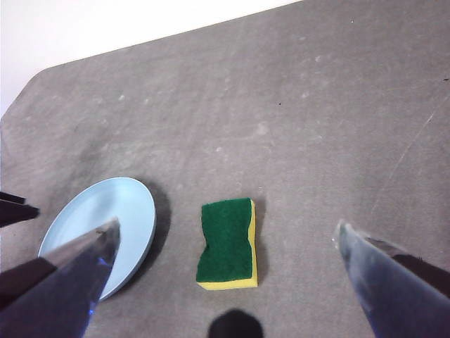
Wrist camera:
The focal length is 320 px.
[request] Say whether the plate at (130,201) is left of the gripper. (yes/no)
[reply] yes
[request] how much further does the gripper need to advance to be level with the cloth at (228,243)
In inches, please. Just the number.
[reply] 7.7
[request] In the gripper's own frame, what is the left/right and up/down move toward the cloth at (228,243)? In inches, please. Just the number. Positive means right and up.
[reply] (-0.1, -5.6)
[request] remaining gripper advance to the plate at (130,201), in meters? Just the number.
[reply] 0.331
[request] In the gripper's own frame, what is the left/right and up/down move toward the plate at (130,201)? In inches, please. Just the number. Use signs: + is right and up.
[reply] (-6.2, -6.1)
